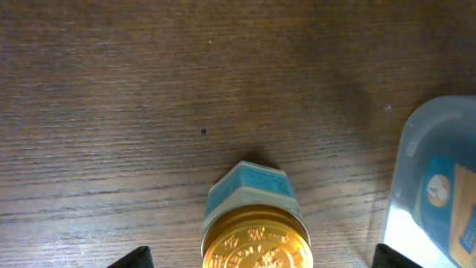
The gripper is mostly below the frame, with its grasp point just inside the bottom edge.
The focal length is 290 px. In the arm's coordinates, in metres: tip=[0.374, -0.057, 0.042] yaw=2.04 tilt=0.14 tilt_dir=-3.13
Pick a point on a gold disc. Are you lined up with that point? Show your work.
Gold disc: pixel (257, 258)
Going straight down, the gripper lands at: (262, 257)
Offset right in the picture ≈ -0.001 m
Offset up in the picture ≈ 0.000 m
Picture right, in the arm's axes = (cos(yaw), sin(yaw)) = (cos(2.04), sin(2.04)) = (-0.452, 0.892)
Picture up, in the arm's axes = (-sin(yaw), cos(yaw)) = (-0.892, -0.452)
Move = offset right × picture right + offset up × picture up = -0.001 × (-0.452, 0.892) + 0.000 × (-0.892, -0.452) = (0.000, -0.001) m
Target = tip + move = (0.374, -0.057) + (0.000, -0.001) = (0.374, -0.058) m
Length of the move = √(0.000² + (-0.001)²) = 0.001 m
Lined up (within 0.02 m)? 0.001 < 0.02, so yes
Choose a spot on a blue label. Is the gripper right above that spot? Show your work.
Blue label: pixel (249, 176)
Going straight down, the gripper lands at: (262, 257)
Offset right in the picture ≈ -0.004 m
Offset up in the picture ≈ 0.017 m
Picture right, in the arm's axes = (cos(yaw), sin(yaw)) = (cos(2.04), sin(2.04)) = (-0.452, 0.892)
Picture up, in the arm's axes = (-sin(yaw), cos(yaw)) = (-0.892, -0.452)
Move = offset right × picture right + offset up × picture up = -0.004 × (-0.452, 0.892) + 0.017 × (-0.892, -0.452) = (-0.013, -0.011) m
Target = tip + move = (0.374, -0.057) + (-0.013, -0.011) = (0.361, -0.068) m
Length of the move = √((-0.013)² + (-0.011)²) = 0.017 m
Lined up (within 0.02 m)? 0.017 < 0.02, so yes
